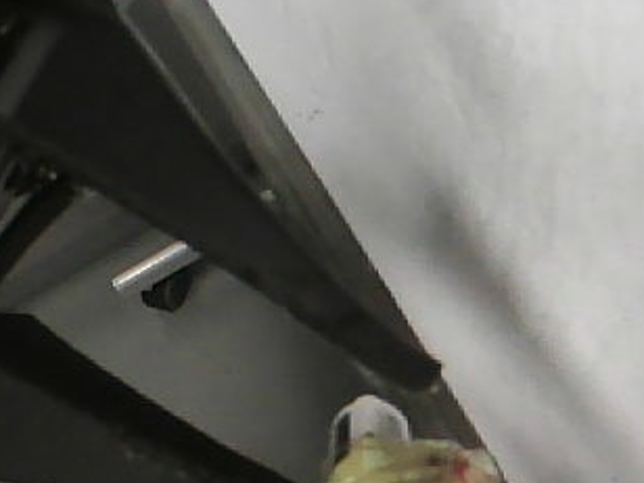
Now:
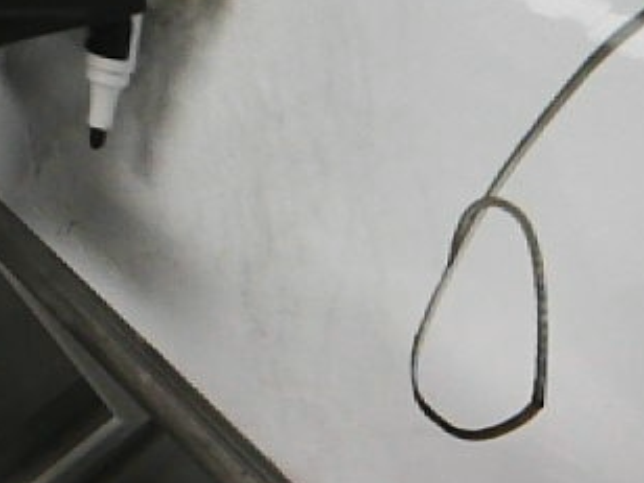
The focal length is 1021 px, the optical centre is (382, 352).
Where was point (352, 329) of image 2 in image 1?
[629, 376]
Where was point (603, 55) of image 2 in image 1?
out of view
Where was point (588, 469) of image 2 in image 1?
out of view
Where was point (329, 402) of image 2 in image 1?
[579, 438]
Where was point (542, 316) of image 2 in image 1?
out of view
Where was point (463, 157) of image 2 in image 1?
out of view
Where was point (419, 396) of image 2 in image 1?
out of view
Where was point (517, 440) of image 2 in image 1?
out of view
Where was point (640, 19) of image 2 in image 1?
out of view
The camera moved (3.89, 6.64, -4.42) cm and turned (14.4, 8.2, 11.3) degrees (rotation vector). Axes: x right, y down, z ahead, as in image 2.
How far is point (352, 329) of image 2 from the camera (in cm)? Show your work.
Same point in image 1: (629, 376)
Lens distortion: small
With the camera's turn undone = (629, 376) rotated by (-14.4, -8.2, -11.3) degrees = (510, 599)
Parallax in y = 599 - 329 = 270 px
Pixels from centre = 599 - 352 = 247 px
Depth = (focal length · move down - pixels from centre · move ahead) / parallax = (1021 · 6.64 - 247 · (-4.42)) / 270 = (6779.44 - (-1091.74)) / 270 = 7871.18 / 270 = 29.2 cm
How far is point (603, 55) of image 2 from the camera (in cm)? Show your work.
Same point in image 1: out of view, so can't triangulate
Depth by eye ≈ 22.5 cm
